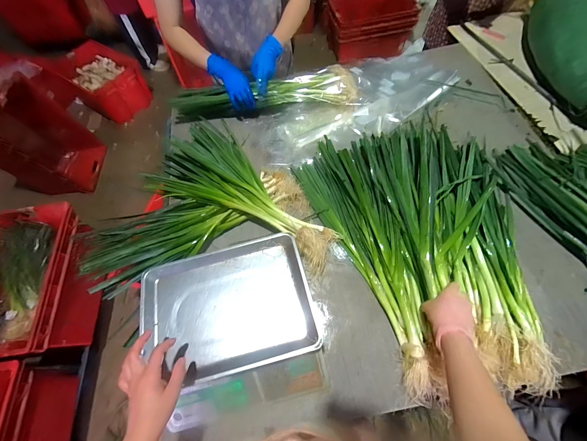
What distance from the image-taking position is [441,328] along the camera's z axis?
1.502 ft

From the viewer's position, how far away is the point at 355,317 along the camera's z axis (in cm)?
60.8

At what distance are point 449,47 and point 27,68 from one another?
2.541 metres

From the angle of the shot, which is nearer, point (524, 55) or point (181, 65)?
point (524, 55)

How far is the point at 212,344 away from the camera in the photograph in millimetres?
504

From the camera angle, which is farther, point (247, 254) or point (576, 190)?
point (576, 190)

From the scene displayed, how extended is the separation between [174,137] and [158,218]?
1.029ft

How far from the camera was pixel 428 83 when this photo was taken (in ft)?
2.858

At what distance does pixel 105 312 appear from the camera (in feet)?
4.173

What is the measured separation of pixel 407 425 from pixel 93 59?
297.3 cm

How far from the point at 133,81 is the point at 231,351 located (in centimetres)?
216.6

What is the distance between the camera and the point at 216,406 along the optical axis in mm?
514

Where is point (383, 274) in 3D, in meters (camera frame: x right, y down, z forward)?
(0.216, 0.129, 0.623)

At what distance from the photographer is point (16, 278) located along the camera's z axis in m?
1.080

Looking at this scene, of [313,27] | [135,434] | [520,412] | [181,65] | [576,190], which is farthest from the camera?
[313,27]

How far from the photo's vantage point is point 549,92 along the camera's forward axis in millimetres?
846

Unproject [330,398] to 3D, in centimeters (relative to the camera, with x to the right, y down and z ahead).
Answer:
(7.8, 37.0, 54.2)

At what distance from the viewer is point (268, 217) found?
0.684m

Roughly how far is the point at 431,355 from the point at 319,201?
0.440 meters

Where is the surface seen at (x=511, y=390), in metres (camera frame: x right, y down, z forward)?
(0.426, 0.332, 0.508)

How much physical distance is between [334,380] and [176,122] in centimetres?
94.0

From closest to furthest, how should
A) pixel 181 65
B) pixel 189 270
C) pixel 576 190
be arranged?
pixel 189 270
pixel 576 190
pixel 181 65

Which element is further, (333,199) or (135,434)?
(333,199)
